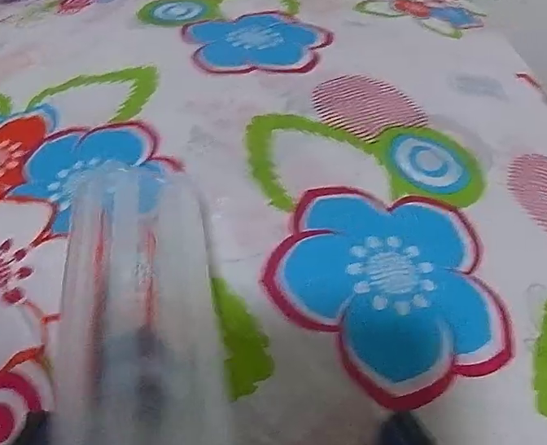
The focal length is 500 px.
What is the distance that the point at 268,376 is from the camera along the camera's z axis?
4.99 inches

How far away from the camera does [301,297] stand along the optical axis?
0.479 feet

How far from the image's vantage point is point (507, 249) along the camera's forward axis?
0.17 metres

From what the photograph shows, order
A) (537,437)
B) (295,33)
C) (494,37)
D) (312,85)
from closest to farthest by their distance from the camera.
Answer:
(537,437)
(312,85)
(295,33)
(494,37)

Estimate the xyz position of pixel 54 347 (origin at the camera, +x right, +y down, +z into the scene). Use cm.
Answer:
(-6.1, 3.4, 12.7)

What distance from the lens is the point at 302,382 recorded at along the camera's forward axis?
126mm

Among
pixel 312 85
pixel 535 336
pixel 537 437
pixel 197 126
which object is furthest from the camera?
pixel 312 85

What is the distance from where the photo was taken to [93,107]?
8.40 inches

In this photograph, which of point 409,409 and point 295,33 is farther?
point 295,33

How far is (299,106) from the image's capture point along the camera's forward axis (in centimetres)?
22.1

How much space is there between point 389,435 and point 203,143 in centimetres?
13.3

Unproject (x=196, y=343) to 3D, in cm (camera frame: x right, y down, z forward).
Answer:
(-2.1, 3.3, 13.2)

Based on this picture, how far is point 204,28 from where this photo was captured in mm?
280

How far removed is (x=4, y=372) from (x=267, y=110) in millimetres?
150

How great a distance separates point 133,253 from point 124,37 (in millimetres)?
171

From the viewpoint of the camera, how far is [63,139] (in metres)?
0.20

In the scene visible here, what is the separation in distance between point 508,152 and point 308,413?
160 millimetres

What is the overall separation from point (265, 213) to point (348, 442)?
0.08 metres

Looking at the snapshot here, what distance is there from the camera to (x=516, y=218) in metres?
0.18

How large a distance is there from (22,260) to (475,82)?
24.3cm

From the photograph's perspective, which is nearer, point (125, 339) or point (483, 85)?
point (125, 339)

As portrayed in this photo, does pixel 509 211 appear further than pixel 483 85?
No

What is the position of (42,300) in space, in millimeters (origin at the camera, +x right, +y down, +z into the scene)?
(-69, 22, 138)
